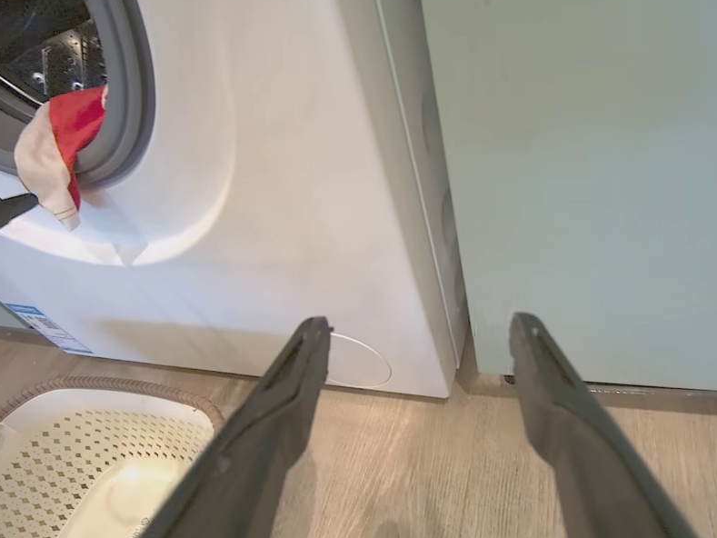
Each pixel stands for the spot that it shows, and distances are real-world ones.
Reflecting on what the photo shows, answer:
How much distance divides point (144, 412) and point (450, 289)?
1.130ft

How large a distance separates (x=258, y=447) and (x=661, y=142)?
24.7 cm

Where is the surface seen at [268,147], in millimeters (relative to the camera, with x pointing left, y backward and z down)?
(58, -295, -79)

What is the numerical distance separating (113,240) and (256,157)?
24.2cm

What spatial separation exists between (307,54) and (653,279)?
0.876 feet

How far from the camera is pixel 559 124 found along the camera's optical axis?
226mm

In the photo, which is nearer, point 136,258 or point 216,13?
point 216,13

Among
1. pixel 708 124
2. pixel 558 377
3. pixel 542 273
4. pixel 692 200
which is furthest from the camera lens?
pixel 542 273

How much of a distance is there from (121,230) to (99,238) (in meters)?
0.037

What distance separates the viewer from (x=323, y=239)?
34.7 cm

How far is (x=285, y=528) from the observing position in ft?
1.548

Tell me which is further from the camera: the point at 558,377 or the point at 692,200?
the point at 692,200

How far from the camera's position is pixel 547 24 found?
19.3cm

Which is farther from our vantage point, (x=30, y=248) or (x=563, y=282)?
(x=30, y=248)

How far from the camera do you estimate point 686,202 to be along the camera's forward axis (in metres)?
0.235

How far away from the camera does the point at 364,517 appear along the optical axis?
0.454 metres

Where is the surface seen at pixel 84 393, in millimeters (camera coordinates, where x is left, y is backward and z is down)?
(290, -506, 133)

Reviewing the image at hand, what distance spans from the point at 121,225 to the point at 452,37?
0.368 m

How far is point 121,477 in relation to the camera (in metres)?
0.573

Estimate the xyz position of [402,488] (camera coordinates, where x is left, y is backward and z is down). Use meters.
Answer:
(-0.046, -0.464, 0.229)

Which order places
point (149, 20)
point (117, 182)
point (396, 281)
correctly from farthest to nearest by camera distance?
1. point (117, 182)
2. point (396, 281)
3. point (149, 20)

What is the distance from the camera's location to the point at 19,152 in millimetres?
381

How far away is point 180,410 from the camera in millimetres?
454
